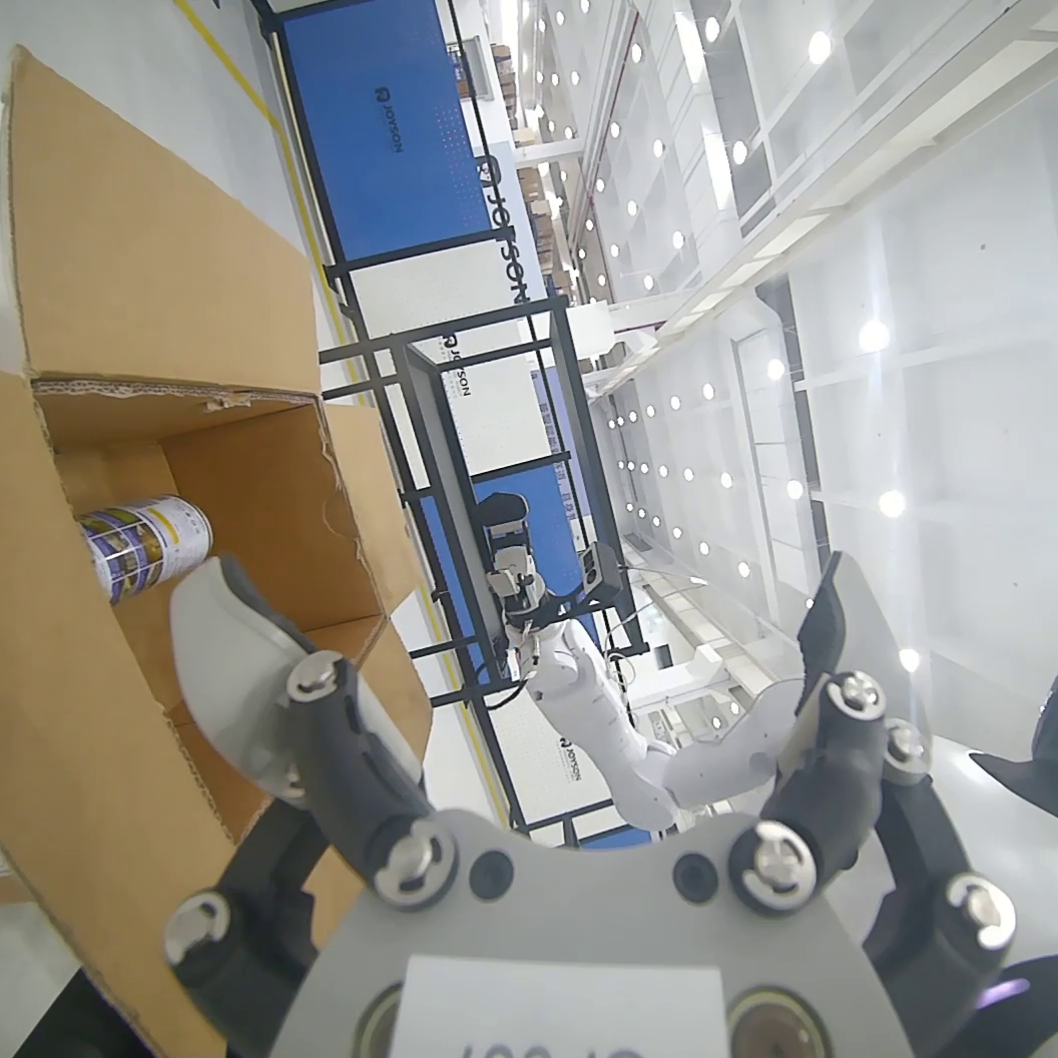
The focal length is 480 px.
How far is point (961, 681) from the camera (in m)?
4.140
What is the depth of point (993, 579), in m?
4.028
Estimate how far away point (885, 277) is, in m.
4.351
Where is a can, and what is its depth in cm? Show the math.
Pixel: (144, 546)
Edges: (132, 503), (167, 580)
Size in pixels = sqrt((167 - 132)**2 + (580 - 503)**2) = 85 px
Real size ~ 5.8 cm
Depth = focal length * real size / size in pixels = 480 * 5.8 / 85 = 32.8 cm
